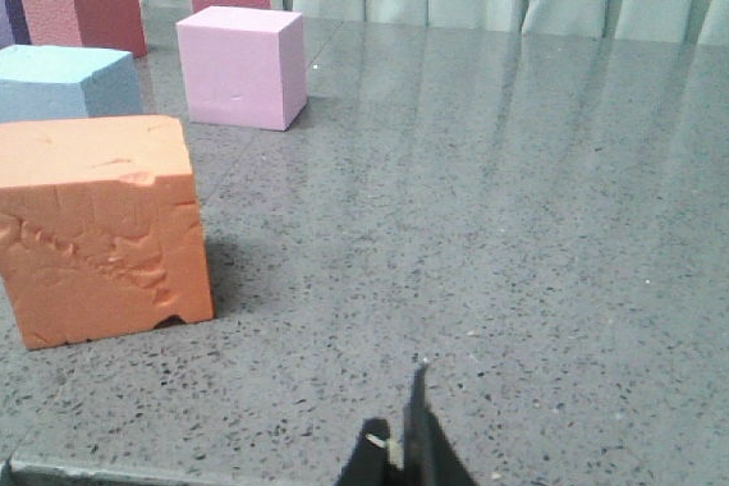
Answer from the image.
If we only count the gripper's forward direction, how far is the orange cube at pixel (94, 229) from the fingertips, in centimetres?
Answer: 9.9 cm.
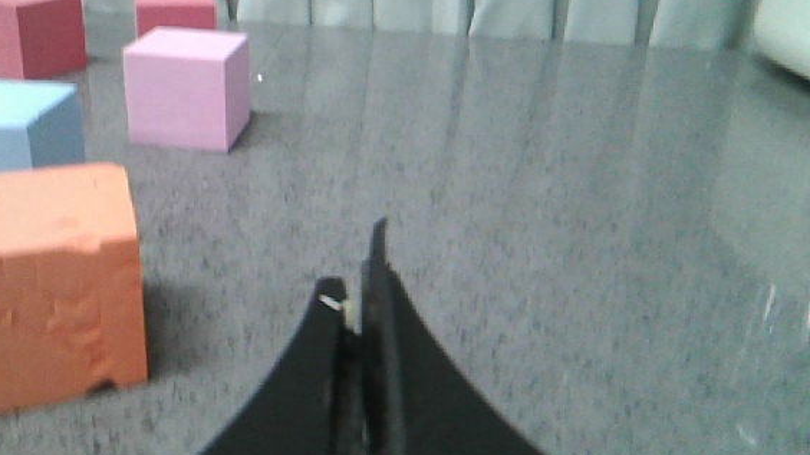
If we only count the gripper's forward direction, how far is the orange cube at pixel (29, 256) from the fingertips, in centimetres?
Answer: 9.6 cm.
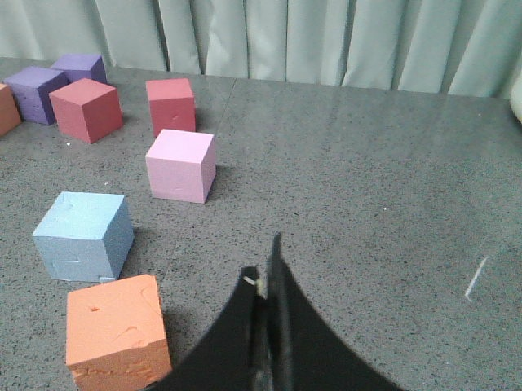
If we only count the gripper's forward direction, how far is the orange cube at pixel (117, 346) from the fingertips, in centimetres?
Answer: 11.6 cm.
